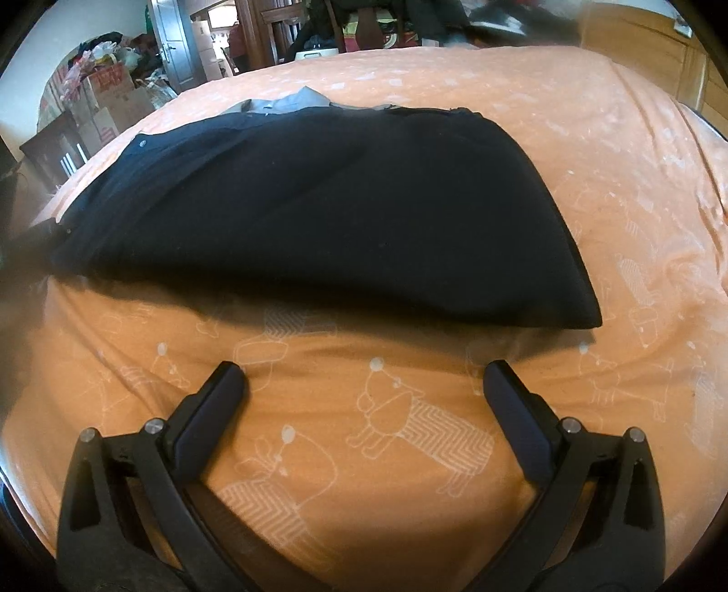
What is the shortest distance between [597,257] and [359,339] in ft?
0.500

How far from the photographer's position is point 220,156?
16.2cm

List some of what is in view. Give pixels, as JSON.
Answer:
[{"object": "dark navy garment", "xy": [328, 210]}]

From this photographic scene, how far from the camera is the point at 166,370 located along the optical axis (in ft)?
0.365

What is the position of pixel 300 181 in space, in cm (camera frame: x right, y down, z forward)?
(-3.3, -6.5, 14.1)

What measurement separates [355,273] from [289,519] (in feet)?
0.312

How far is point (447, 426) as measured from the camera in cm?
9.3

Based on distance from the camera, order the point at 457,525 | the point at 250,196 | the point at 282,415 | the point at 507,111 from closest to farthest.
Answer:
1. the point at 457,525
2. the point at 282,415
3. the point at 250,196
4. the point at 507,111

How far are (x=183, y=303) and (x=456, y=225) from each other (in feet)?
0.470

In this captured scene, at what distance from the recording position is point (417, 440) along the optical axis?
91 mm

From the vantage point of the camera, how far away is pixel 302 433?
9.5cm

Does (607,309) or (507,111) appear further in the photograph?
(507,111)

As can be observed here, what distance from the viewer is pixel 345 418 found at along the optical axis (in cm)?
9.8

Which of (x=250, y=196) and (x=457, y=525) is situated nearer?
(x=457, y=525)

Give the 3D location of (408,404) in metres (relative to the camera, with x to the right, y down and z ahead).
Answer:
(0.016, 0.037, 0.100)

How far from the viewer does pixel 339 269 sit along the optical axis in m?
0.111

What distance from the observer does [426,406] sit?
9.9cm

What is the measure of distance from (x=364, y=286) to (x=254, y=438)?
7.3 centimetres
